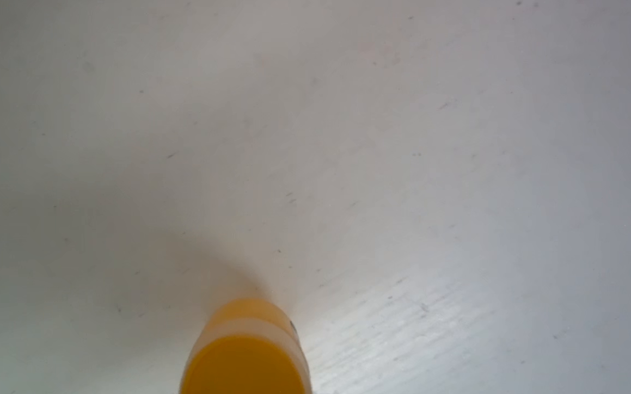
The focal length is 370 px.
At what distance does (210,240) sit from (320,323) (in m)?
0.05

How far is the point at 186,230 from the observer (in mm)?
126

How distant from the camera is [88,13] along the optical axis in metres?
0.12

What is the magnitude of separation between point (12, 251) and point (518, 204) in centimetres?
18.3

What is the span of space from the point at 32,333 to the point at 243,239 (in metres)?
0.09

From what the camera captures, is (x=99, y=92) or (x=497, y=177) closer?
(x=99, y=92)

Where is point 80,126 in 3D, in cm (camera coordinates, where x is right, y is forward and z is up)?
(-8.4, 11.8, 2.4)

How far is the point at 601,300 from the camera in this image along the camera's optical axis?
0.15m

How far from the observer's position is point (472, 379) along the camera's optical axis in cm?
14.7

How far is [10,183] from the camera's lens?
11.5 cm

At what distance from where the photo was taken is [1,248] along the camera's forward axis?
0.379 ft

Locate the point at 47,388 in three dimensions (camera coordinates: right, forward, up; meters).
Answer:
(-0.102, 0.121, -0.069)

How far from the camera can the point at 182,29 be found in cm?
12.2

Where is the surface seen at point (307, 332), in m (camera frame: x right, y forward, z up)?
(-0.004, 0.136, -0.047)

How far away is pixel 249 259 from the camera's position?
0.13m

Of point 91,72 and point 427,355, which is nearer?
point 91,72

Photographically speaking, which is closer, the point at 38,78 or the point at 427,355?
the point at 38,78

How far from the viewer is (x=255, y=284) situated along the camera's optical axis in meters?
0.13

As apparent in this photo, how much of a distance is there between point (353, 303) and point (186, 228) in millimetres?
66

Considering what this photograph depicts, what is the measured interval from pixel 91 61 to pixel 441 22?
12.2 cm
